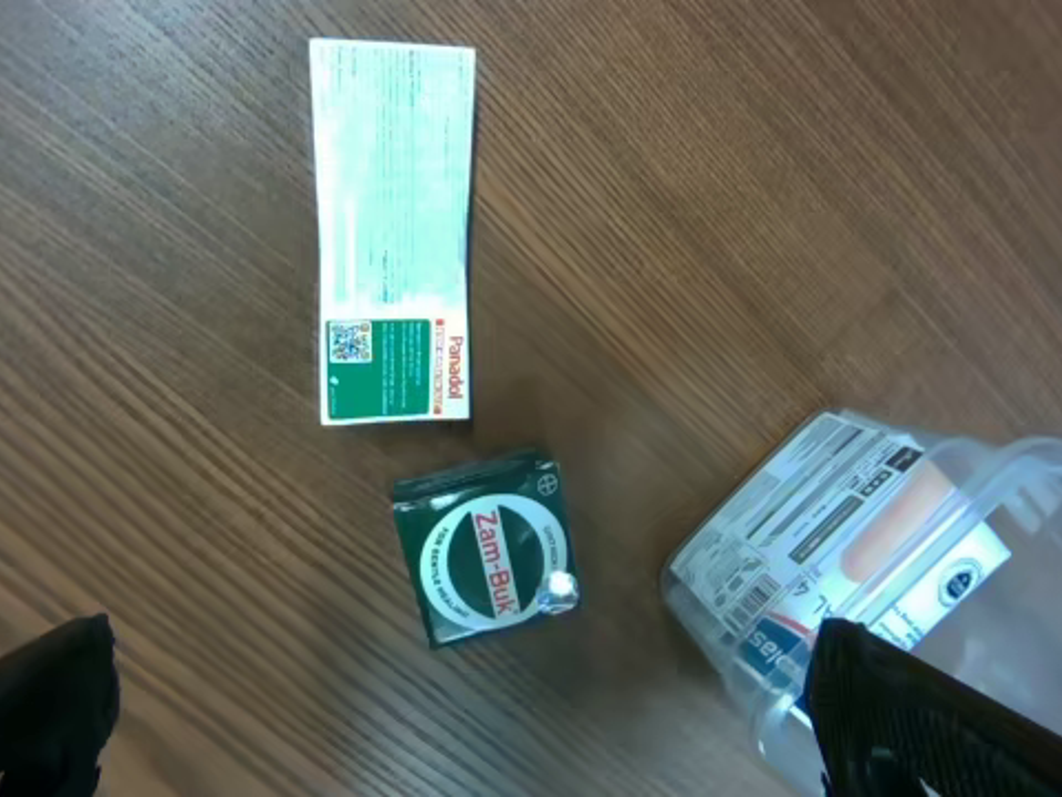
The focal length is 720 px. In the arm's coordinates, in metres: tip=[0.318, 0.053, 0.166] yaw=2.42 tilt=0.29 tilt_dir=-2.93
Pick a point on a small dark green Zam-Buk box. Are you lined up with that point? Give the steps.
Small dark green Zam-Buk box: pixel (481, 519)
Where the gripper would land: (387, 399)
Offset right in the picture ≈ 0.033 m
Offset up in the picture ≈ -0.045 m
Picture right, in the arm's axes = (cos(yaw), sin(yaw)) = (cos(2.42), sin(2.42)) = (-0.751, 0.661)
Picture up, in the arm's axes = (-sin(yaw), cos(yaw)) = (-0.661, -0.751)
Move = offset right · picture right + offset up · picture up = 0.033 · (-0.751, 0.661) + (-0.045) · (-0.661, -0.751) = (0.005, 0.056) m
New position = tip + move = (0.318, 0.053) + (0.005, 0.056) = (0.323, 0.109) m
Length of the move = √(0.005² + 0.056²) = 0.056 m
Lined up (within 0.02 m)? 0.056 ≥ 0.02, so no
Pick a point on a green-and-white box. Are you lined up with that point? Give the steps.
Green-and-white box: pixel (392, 89)
Where the gripper would land: (387, 399)
Offset right in the picture ≈ 0.003 m
Offset up in the picture ≈ 0.098 m
Picture right, in the arm's axes = (cos(yaw), sin(yaw)) = (cos(2.42), sin(2.42)) = (-0.751, 0.661)
Picture up, in the arm's axes = (-sin(yaw), cos(yaw)) = (-0.661, -0.751)
Move = offset right · picture right + offset up · picture up = 0.003 · (-0.751, 0.661) + 0.098 · (-0.661, -0.751) = (-0.067, -0.072) m
New position = tip + move = (0.318, 0.053) + (-0.067, -0.072) = (0.251, -0.019) m
Length of the move = √((-0.067)² + (-0.072)²) = 0.098 m
Lined up (within 0.02 m)? 0.098 ≥ 0.02, so no
